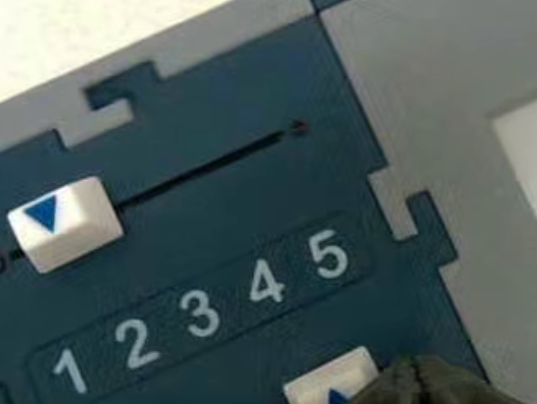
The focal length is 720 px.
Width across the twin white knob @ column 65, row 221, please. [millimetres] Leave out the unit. 19
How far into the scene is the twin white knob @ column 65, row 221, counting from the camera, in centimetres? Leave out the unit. 13.6
